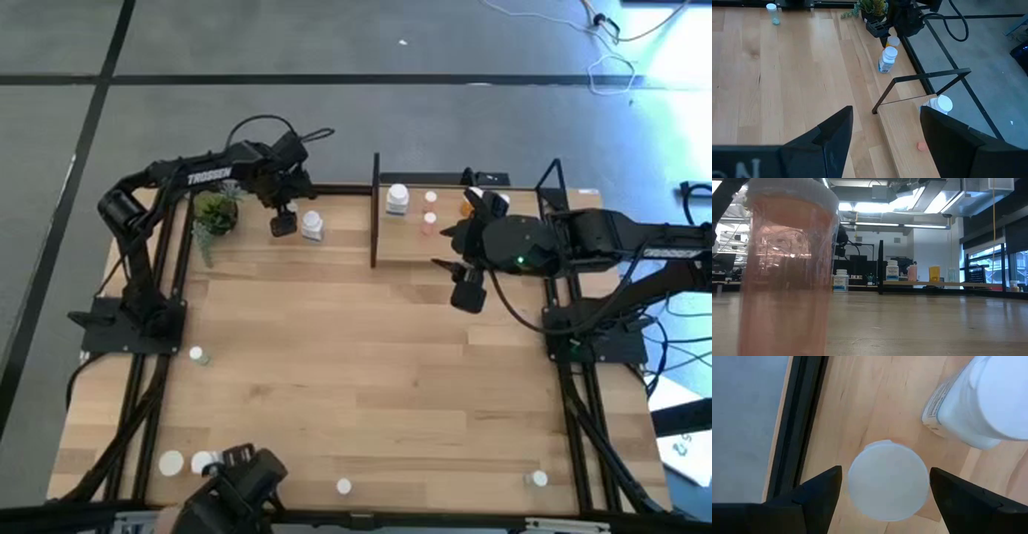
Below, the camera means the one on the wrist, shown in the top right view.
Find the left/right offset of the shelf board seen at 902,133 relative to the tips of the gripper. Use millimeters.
71 to the right

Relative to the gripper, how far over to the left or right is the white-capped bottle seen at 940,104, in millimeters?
152 to the right

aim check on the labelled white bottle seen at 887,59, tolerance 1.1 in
no

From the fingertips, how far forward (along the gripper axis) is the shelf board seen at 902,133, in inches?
9.4

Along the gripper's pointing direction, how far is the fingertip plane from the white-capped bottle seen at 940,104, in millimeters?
233

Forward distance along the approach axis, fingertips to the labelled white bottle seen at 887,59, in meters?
0.379

